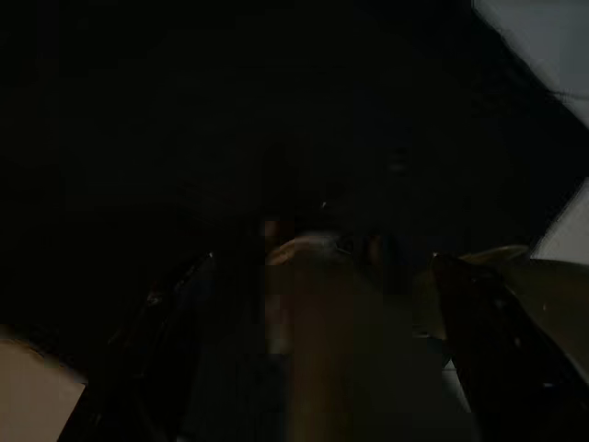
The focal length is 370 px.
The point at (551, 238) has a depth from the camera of 792 millimeters.
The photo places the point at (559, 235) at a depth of 808 millimeters.
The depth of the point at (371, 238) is 664 millimeters.
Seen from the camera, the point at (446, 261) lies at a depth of 103 millimeters.
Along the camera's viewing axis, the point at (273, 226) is 618 millimeters out.
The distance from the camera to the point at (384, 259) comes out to 652 millimeters.
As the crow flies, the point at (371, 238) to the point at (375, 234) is 10 millimeters.
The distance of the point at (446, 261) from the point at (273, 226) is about 520 millimeters.
